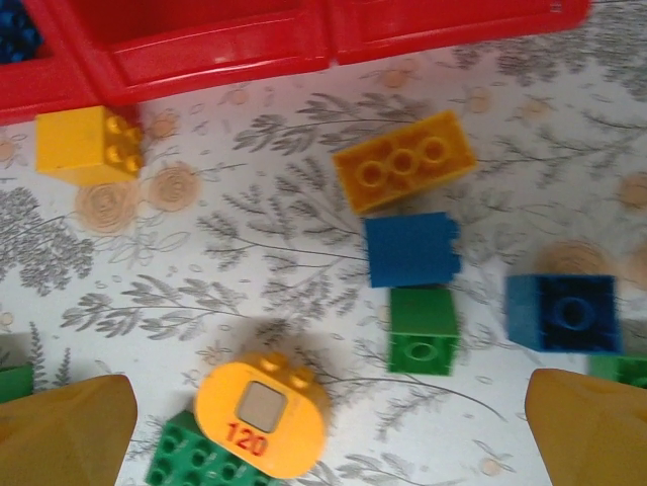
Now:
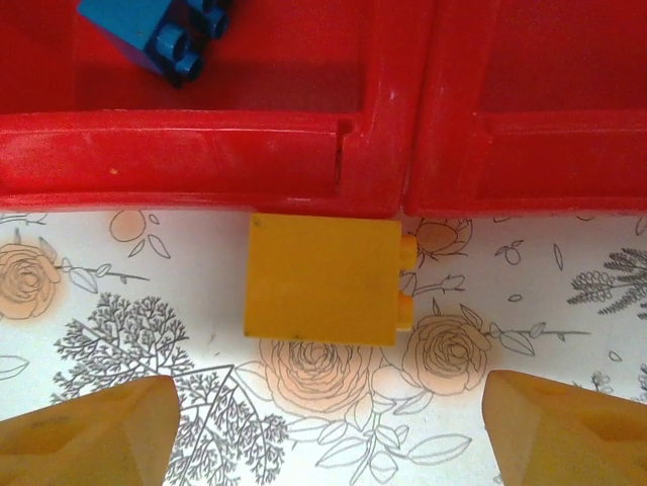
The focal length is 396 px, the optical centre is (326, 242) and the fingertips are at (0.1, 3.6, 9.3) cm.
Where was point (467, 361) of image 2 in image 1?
[183, 191]
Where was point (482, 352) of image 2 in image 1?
[191, 184]
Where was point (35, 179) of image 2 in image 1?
out of view
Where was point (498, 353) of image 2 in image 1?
[199, 183]
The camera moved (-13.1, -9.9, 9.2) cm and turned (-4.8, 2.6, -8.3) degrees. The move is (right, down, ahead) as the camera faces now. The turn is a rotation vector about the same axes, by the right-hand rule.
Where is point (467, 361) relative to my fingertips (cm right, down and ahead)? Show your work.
Match in image 1: (183, 191)
Lens distortion: small
With the camera's turn undone = (183, 191) rotated by (4.8, -2.6, 8.3) degrees = (171, 133)
Disparity in x = 171 - 467 = -296 px
Pixels from centre = 171 - 326 = -155 px
Depth = (focal length * move right - pixels from centre * move ahead) / disparity = (396 * (-13.1) - (-155) * 9.2) / (-296) = (-5187.6 - (-1426)) / (-296) = -3761.6 / (-296) = 12.7 cm
Right of the camera = (x - centre x) * depth / focal length = (467 - 326) * 12.7 / 396 = 4.5 cm
Down from the camera = (y - centre y) * depth / focal length = (361 - 242) * 12.7 / 396 = 3.8 cm
Offset = (right, down, depth) - fingertips = (4.5, 3.8, 12.7) - (0.1, 3.6, 9.3) = (4.4, 0.2, 3.4) cm
Between the fingers? no
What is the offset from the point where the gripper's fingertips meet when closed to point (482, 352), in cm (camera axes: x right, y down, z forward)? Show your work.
Match in image 1: (191, 184)
Lens distortion: small
With the camera's turn undone = (191, 184) rotated by (4.8, -2.6, 8.3) degrees = (181, 127)
Disparity in x = 181 - 482 = -301 px
Pixels from centre = 181 - 326 = -145 px
Depth = (focal length * move right - pixels from centre * move ahead) / disparity = (396 * (-13.1) - (-145) * 9.2) / (-301) = (-5187.6 - (-1334)) / (-301) = -3853.6 / (-301) = 12.8 cm
Right of the camera = (x - centre x) * depth / focal length = (482 - 326) * 12.8 / 396 = 5.0 cm
Down from the camera = (y - centre y) * depth / focal length = (352 - 242) * 12.8 / 396 = 3.6 cm
Offset = (right, down, depth) - fingertips = (5.0, 3.6, 12.8) - (0.1, 3.6, 9.3) = (4.9, 0.0, 3.5) cm
Between the fingers? no
